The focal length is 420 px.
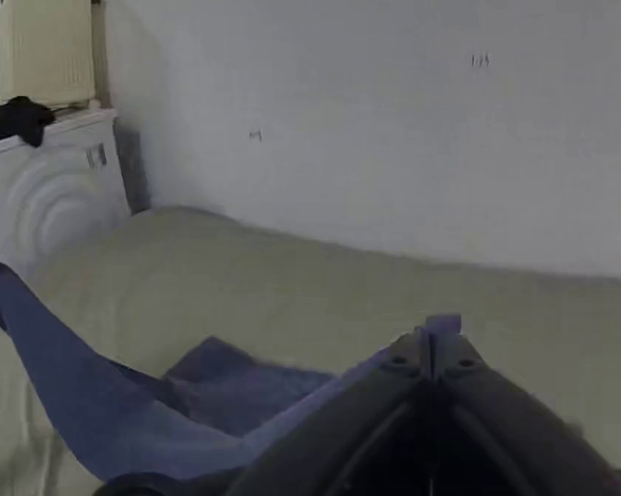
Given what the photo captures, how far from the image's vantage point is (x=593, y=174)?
2.356 ft

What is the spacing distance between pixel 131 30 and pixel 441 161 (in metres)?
1.235

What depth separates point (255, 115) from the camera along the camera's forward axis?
3.794ft

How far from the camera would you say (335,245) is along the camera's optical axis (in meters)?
1.112

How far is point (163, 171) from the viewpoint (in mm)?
1518

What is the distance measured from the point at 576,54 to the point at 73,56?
1641 millimetres

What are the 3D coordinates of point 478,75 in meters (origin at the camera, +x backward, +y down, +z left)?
(-0.771, -0.357, -0.342)

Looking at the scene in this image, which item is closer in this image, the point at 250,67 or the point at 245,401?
the point at 245,401

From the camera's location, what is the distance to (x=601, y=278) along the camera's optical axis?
2.500ft

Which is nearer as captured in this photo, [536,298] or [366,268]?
[536,298]

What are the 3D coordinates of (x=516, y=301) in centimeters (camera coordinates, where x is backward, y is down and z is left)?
(-75.5, 11.9, -39.2)

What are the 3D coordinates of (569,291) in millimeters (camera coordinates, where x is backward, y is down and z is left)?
(-746, 111, -514)

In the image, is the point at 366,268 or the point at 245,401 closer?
the point at 245,401

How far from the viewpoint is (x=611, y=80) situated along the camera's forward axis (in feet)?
2.031

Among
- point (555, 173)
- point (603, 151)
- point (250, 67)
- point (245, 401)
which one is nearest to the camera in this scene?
point (245, 401)

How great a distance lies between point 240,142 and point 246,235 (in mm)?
274

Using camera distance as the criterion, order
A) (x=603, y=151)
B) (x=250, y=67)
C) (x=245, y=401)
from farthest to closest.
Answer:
(x=250, y=67) → (x=603, y=151) → (x=245, y=401)

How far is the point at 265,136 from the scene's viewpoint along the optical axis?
1.164 meters

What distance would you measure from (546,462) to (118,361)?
79.9cm

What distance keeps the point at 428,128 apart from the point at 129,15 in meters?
1.214

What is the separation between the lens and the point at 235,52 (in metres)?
1.116

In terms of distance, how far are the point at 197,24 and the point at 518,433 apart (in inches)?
53.38

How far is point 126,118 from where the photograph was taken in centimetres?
155.3
